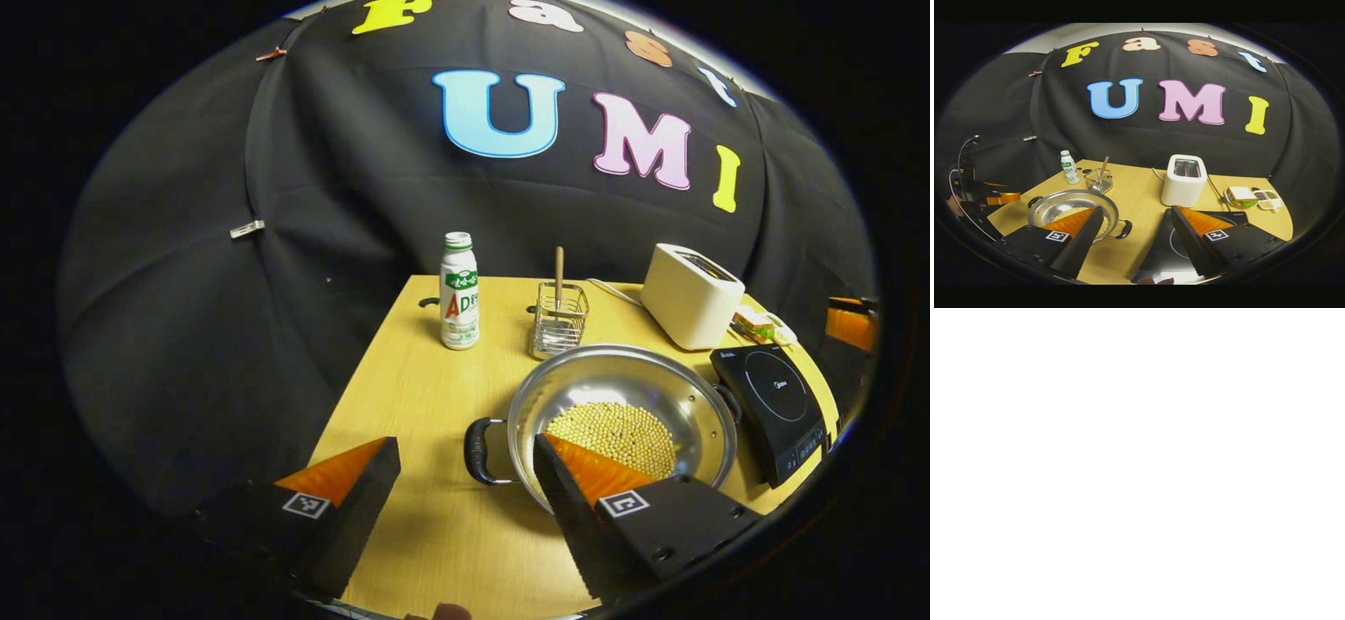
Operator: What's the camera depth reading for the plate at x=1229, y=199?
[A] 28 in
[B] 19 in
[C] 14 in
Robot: C
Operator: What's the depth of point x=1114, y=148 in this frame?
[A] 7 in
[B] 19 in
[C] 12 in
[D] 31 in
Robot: D
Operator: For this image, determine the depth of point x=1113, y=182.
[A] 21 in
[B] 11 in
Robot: A
